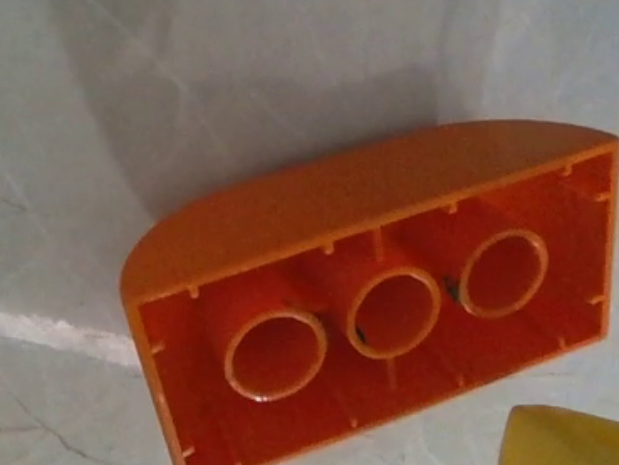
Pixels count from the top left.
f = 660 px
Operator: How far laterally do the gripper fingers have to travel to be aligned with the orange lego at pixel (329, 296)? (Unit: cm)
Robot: Right 1.2 centimetres.
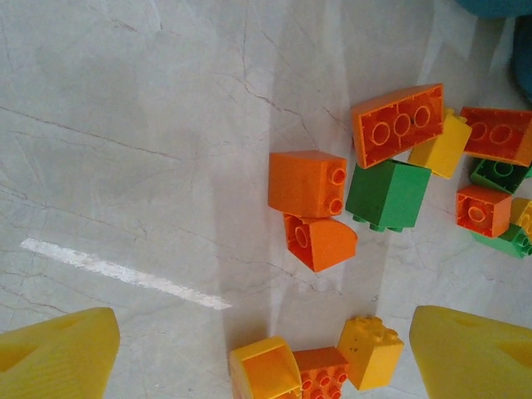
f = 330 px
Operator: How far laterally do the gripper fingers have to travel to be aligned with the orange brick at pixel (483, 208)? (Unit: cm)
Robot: Right 17.2 centimetres.
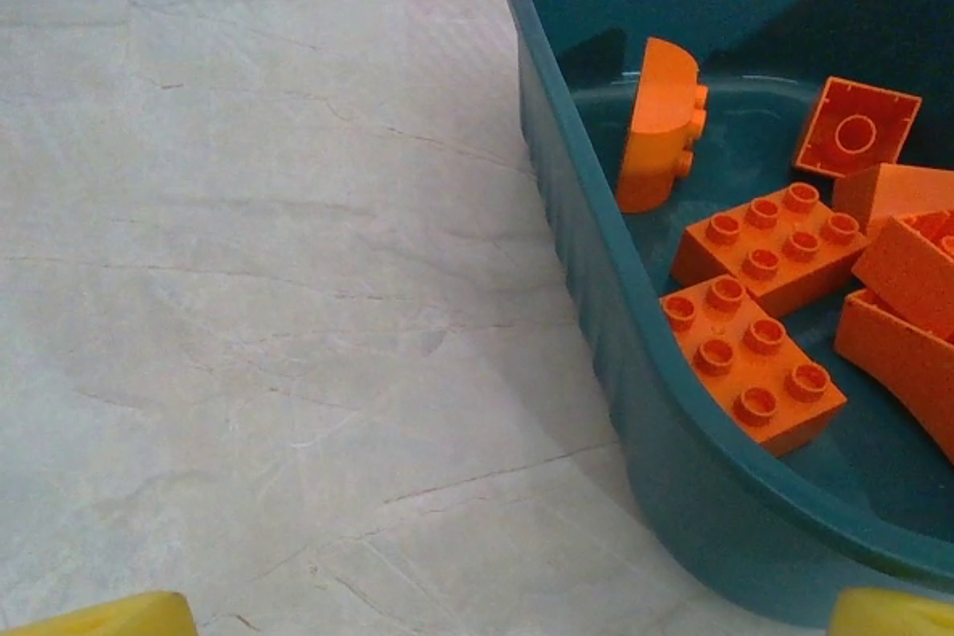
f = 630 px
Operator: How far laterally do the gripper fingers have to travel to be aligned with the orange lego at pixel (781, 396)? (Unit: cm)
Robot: Right 6.6 centimetres.
